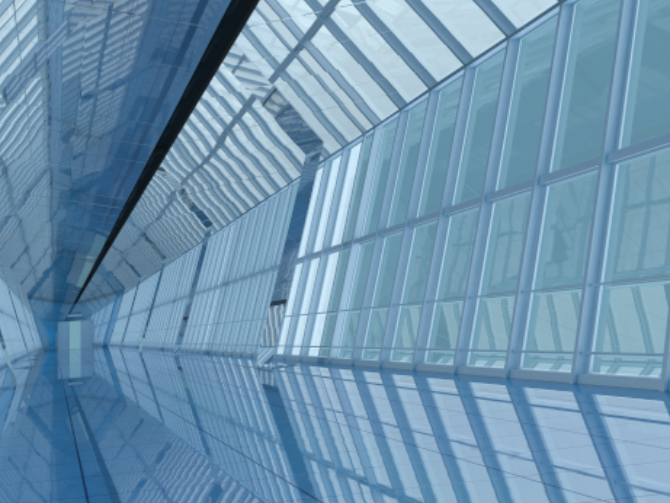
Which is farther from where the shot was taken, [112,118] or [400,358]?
[400,358]

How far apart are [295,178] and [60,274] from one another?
31.1 m

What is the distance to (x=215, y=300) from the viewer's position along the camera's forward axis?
4419 cm

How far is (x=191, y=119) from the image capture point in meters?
17.4

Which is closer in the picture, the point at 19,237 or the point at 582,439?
the point at 582,439

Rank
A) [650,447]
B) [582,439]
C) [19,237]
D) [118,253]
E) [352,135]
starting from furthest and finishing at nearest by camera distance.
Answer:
1. [118,253]
2. [19,237]
3. [352,135]
4. [582,439]
5. [650,447]

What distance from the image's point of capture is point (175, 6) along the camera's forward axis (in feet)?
37.1

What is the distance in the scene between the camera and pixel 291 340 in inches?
995

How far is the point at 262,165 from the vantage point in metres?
27.2

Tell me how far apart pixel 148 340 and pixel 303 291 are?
38223 mm

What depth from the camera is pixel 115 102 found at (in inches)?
646

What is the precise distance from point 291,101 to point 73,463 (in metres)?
10.1

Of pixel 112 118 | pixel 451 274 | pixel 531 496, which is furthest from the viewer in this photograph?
pixel 451 274

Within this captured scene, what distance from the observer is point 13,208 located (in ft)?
107

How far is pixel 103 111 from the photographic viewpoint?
17161 mm

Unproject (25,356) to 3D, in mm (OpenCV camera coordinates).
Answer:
(-10149, 3228, 42756)

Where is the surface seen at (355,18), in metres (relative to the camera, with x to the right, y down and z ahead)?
(0.22, -2.45, 13.02)

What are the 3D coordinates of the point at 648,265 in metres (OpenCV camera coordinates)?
(8.51, 0.27, 34.66)

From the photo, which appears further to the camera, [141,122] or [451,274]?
[451,274]

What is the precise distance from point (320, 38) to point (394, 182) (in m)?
9.71

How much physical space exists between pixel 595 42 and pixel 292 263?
636 inches

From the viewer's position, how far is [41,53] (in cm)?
1396

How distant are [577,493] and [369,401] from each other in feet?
23.1
